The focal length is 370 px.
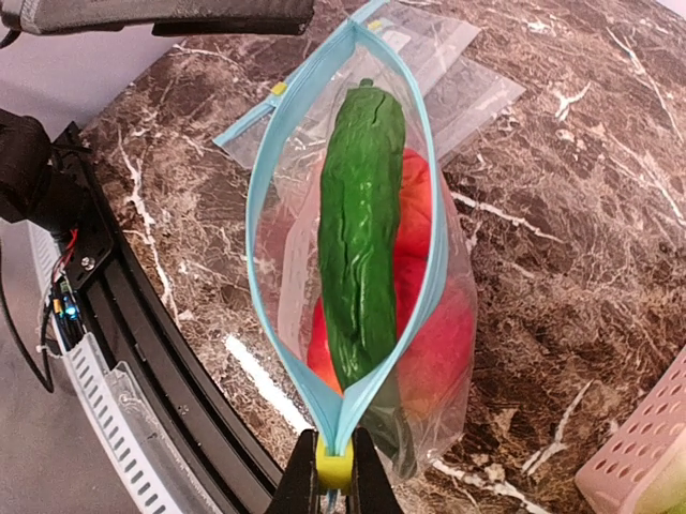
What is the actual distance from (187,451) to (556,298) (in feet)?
0.911

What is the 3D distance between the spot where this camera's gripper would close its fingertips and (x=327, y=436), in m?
0.021

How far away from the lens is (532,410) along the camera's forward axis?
0.621 feet

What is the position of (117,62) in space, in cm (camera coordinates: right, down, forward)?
(-30.8, -27.9, 41.2)

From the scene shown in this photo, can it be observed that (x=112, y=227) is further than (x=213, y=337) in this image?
Yes

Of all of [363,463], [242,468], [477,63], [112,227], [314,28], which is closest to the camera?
[363,463]

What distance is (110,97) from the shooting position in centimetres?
43.1

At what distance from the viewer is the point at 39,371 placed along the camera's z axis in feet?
0.767

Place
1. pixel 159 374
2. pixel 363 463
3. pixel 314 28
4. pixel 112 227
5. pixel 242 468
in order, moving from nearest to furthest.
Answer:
pixel 363 463
pixel 242 468
pixel 159 374
pixel 112 227
pixel 314 28

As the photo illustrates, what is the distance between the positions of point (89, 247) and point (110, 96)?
26.5 centimetres

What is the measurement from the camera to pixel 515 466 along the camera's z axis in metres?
0.179

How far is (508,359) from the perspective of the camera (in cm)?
20.5

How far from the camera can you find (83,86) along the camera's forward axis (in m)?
0.408

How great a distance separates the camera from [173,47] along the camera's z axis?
43.8cm

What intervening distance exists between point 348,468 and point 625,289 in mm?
235

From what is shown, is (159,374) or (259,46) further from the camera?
(259,46)

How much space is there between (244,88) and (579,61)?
34.7 centimetres

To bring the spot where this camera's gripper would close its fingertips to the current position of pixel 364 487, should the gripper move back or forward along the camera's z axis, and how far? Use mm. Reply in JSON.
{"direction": "back", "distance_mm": 29}

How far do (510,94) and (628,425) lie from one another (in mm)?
271

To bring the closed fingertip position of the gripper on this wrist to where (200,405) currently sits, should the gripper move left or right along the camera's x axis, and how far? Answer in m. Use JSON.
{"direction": "left", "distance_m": 0.096}

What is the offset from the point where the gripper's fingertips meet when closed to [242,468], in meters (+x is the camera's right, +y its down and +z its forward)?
(-0.062, 0.091, 0.123)

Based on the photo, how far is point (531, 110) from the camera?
0.264 meters

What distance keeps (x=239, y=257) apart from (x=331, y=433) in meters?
0.215

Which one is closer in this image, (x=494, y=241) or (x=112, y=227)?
(x=494, y=241)

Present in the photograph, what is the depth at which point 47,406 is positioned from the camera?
0.269 metres

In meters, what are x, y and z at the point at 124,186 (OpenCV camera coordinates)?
(-0.222, -0.076, 0.344)

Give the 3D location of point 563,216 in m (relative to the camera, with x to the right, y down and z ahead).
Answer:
(0.165, -0.029, 0.227)
